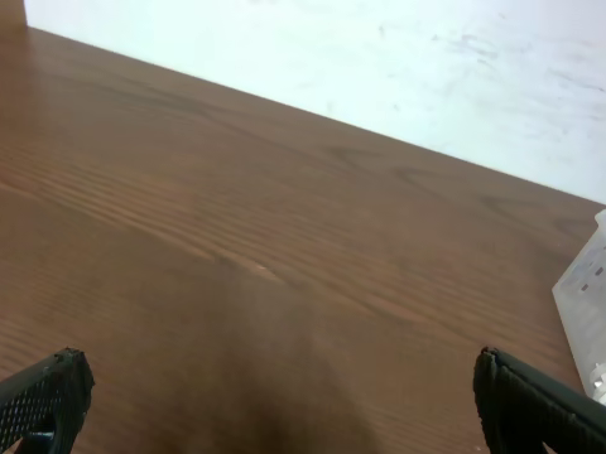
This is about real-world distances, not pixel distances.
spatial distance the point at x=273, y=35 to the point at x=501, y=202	37.3 cm
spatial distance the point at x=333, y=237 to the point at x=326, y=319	10.1 cm
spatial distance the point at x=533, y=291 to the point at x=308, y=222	22.6 cm
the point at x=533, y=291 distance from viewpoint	40.5 cm
